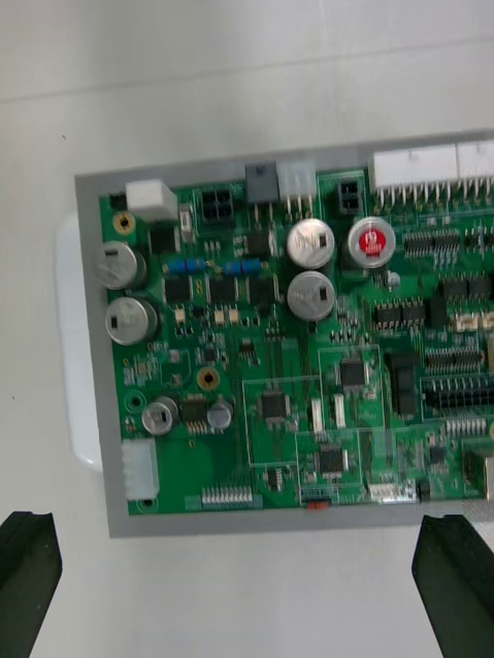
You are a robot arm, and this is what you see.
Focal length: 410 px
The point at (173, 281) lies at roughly 17.0 cm from the camera.
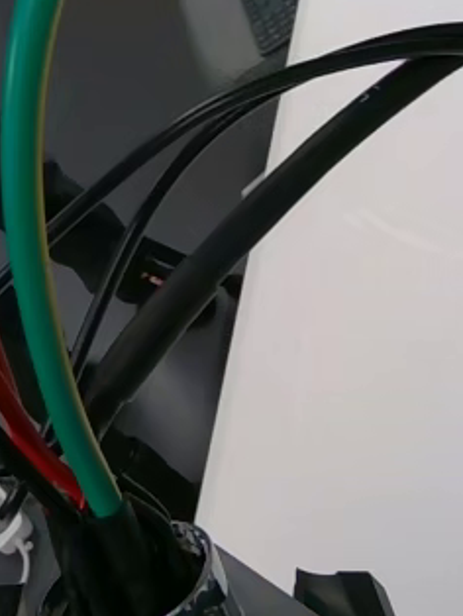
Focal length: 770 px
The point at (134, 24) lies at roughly 232.6 cm from the camera.
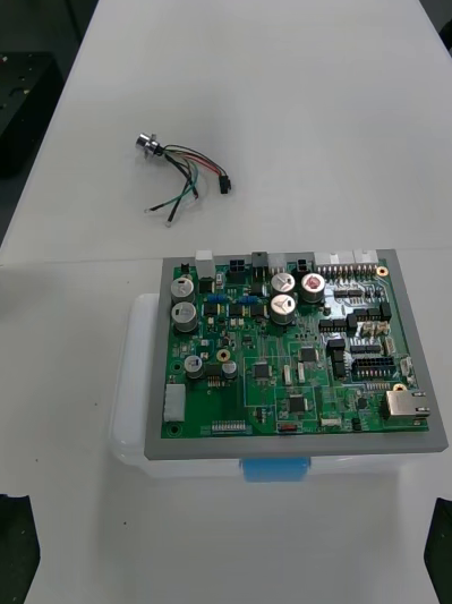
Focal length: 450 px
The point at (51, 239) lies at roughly 59.3 cm from the camera.
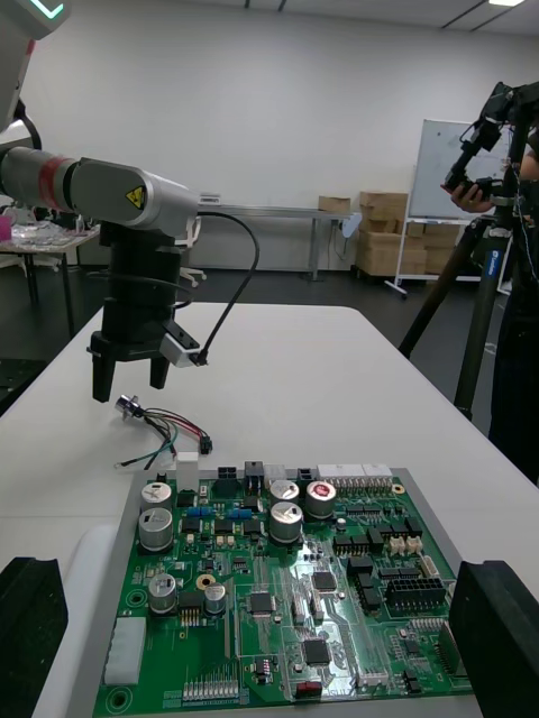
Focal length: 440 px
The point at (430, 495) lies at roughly 52.3 cm from the camera.
